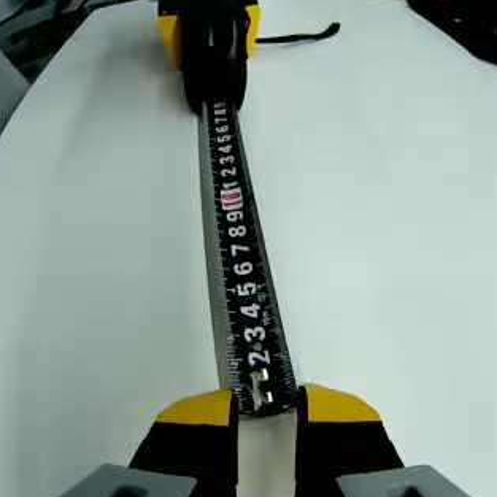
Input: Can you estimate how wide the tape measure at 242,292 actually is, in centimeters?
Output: Just about 2.8 centimeters.
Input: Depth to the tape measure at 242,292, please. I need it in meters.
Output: 0.144 meters, roughly.
